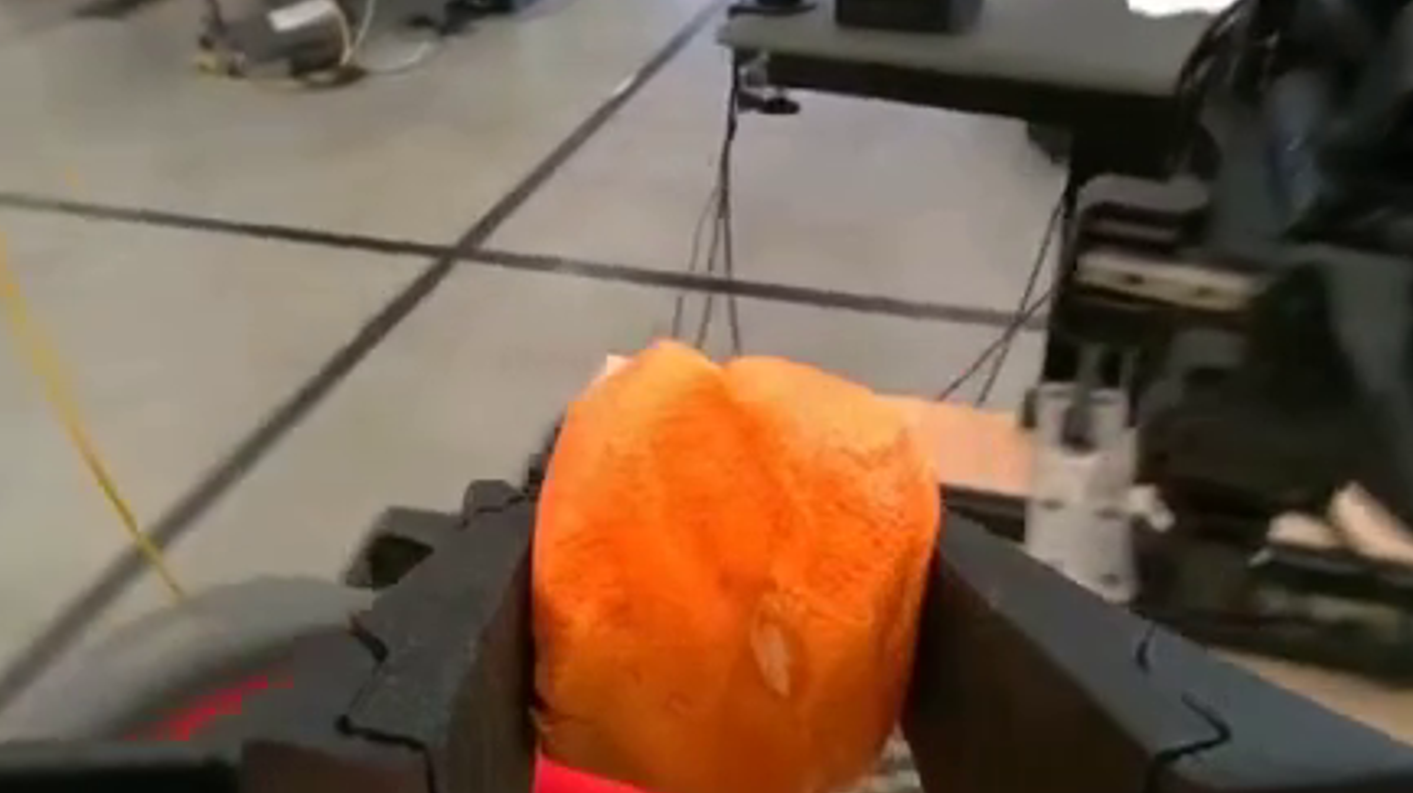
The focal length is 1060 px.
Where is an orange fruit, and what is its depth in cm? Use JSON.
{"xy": [735, 579], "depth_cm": 8.9}
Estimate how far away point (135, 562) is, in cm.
186.2
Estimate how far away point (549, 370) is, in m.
2.314
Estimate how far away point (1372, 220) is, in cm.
30.1
